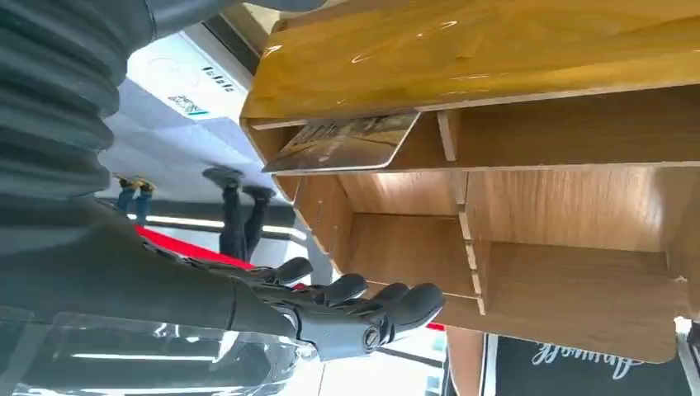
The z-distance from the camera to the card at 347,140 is 0.14 m.
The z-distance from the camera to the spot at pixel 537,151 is 0.14 m.
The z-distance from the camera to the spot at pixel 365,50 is 0.16 m.
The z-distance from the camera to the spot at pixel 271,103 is 0.18 m.
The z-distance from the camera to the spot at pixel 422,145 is 0.17 m.
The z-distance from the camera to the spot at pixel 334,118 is 0.16 m.
